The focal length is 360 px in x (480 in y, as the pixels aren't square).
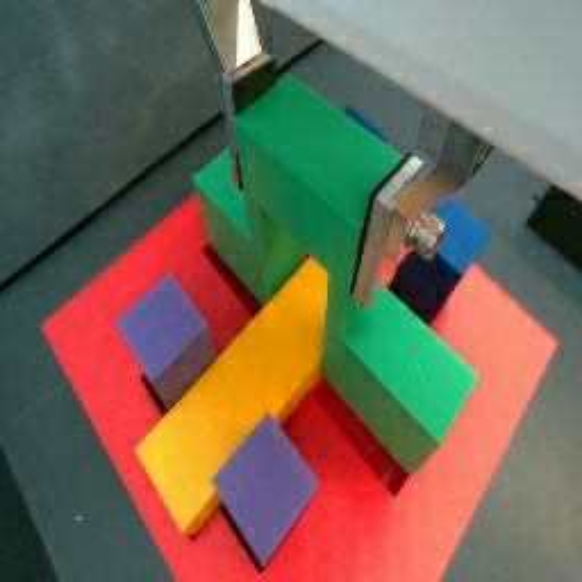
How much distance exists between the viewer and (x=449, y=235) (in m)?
0.184

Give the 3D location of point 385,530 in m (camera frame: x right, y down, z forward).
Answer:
(0.052, 0.091, 0.181)

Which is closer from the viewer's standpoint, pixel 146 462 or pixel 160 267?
pixel 146 462

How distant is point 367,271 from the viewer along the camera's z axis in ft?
0.406

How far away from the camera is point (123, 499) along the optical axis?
229mm

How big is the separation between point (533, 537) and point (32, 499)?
0.324 m

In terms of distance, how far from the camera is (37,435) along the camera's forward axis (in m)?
0.242

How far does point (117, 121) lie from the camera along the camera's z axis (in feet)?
1.024

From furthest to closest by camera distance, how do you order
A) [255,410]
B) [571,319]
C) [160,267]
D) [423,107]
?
[423,107], [571,319], [160,267], [255,410]

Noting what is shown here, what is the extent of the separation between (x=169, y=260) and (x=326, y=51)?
0.301 m

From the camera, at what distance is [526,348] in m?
0.222

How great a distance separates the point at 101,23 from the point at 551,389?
0.424 metres

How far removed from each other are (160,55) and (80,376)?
234 mm

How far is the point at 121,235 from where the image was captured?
12.19 inches

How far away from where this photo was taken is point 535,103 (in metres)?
0.053

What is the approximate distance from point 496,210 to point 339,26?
1.069 ft

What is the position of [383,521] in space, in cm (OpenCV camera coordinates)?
(5.1, 8.8, 18.2)

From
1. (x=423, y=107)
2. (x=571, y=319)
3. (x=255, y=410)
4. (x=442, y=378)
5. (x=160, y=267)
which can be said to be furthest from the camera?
(x=423, y=107)

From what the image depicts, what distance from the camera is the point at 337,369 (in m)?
0.182

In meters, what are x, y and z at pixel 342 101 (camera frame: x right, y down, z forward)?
(0.063, -0.158, 0.388)

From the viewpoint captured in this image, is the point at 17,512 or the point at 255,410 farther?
the point at 17,512

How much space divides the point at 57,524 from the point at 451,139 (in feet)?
0.874

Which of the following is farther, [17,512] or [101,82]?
[101,82]
